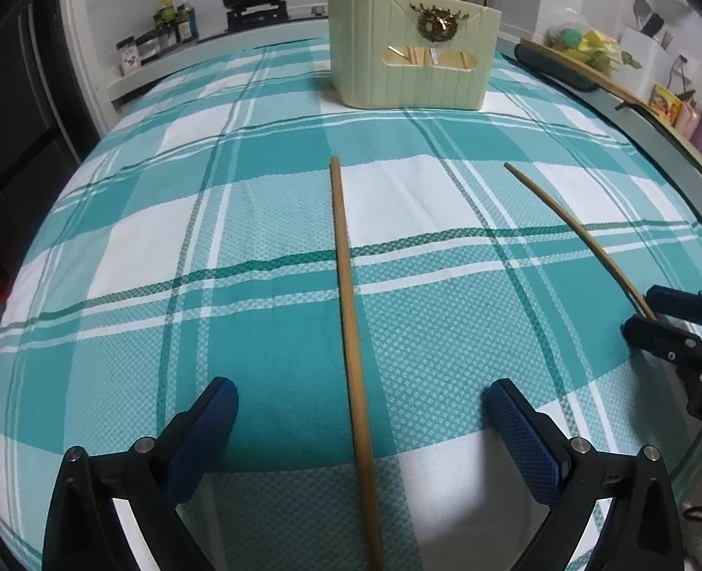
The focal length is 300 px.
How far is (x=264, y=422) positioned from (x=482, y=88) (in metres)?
0.34

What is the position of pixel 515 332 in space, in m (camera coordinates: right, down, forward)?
(0.075, 0.021, 0.119)

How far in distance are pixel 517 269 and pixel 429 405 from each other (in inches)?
3.43

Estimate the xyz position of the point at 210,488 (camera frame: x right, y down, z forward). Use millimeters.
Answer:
(-55, 76, 84)

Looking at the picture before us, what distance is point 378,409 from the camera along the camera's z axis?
103mm

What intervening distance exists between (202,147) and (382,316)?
0.23 metres

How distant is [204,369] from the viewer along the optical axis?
11.3cm

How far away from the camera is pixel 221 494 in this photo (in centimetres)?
8.3

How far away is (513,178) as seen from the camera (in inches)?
7.41

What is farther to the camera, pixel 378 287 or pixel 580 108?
pixel 580 108

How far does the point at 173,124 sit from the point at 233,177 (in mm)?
193

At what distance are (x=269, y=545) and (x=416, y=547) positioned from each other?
0.05 meters

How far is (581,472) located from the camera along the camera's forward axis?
0.150 feet

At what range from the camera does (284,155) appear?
0.667ft

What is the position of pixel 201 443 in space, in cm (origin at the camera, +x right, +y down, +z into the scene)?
(-4.8, 4.9, 7.5)

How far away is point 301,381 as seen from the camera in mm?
111

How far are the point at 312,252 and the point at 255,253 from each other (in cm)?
3.0

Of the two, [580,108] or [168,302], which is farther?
[580,108]

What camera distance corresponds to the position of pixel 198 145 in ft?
0.75

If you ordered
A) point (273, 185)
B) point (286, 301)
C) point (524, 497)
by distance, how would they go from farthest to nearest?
point (273, 185)
point (286, 301)
point (524, 497)

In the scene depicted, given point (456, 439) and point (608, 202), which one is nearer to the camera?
point (456, 439)

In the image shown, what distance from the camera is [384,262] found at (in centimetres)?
14.3

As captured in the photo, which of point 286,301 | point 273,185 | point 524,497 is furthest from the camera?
point 273,185
